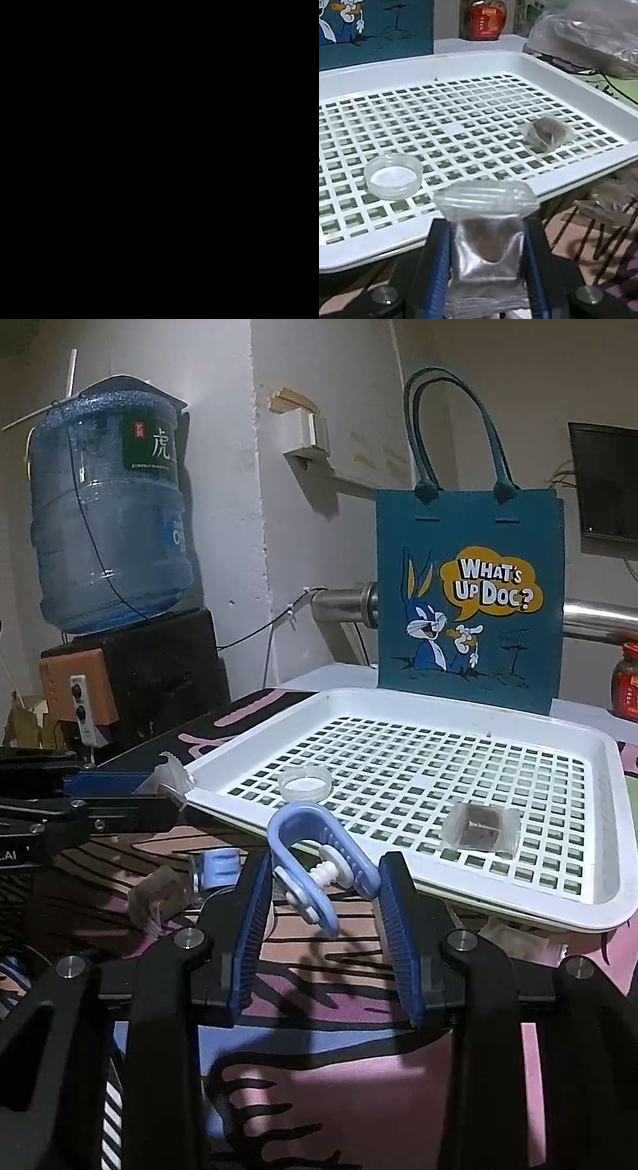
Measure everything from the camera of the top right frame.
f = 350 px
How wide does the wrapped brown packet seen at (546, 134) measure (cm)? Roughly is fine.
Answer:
4
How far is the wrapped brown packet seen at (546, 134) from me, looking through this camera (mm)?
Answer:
281
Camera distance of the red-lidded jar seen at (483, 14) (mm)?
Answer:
603
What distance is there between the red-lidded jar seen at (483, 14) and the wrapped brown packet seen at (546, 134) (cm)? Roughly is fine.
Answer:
39
